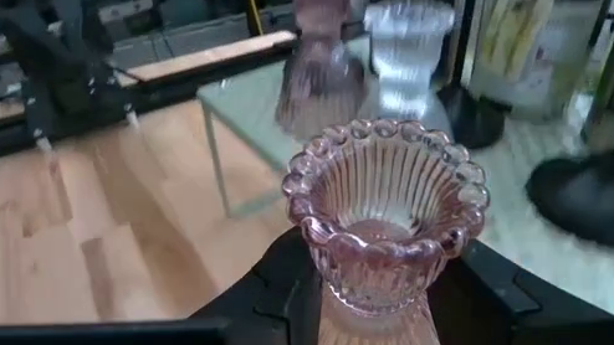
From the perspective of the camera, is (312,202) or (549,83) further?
(549,83)

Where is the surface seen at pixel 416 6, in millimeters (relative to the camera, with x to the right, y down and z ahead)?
(50, -75, 177)

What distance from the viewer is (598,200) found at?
17.7 centimetres

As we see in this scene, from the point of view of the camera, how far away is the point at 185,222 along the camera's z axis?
1.387ft

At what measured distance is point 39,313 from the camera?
0.347 metres

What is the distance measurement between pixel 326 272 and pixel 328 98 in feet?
0.604

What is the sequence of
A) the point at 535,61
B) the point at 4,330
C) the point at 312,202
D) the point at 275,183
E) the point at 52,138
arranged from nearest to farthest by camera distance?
the point at 4,330
the point at 312,202
the point at 535,61
the point at 275,183
the point at 52,138

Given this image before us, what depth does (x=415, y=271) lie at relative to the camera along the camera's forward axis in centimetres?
7.5

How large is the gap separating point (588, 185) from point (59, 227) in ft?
1.524

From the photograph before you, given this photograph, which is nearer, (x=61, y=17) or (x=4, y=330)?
(x=4, y=330)

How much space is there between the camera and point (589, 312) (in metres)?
0.056

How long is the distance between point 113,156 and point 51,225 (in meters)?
0.124

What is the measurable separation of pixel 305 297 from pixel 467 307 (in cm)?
3.0

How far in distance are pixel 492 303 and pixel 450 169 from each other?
0.105 feet

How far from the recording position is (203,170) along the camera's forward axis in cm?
49.4

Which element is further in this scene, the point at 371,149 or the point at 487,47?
the point at 487,47

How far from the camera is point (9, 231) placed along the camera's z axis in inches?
17.03

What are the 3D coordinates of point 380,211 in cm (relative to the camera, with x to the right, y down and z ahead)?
(1.9, 1.0, 10.3)

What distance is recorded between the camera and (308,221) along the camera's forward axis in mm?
78

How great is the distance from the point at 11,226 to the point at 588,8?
0.538 metres

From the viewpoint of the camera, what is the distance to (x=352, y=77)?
25.2 cm

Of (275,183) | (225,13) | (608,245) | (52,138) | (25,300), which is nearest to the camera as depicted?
(608,245)

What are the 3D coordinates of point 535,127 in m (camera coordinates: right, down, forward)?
(0.154, -0.030, 0.259)
